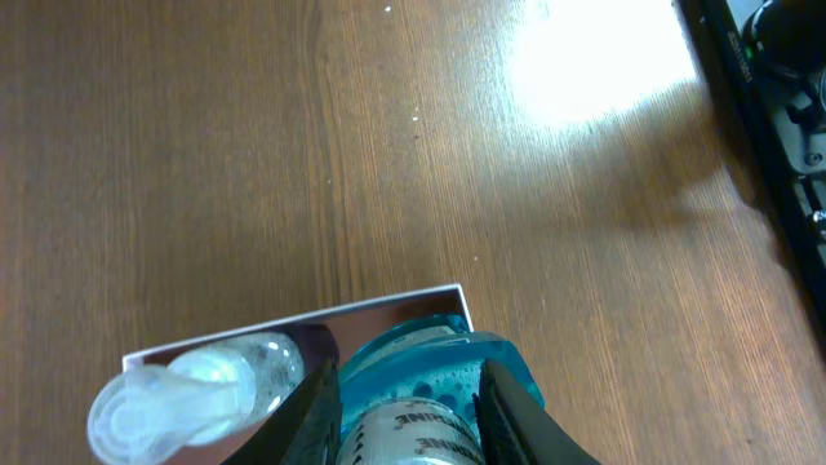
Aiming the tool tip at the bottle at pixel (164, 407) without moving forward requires 9cm to the left and 5cm down.
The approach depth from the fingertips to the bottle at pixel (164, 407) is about 4cm.
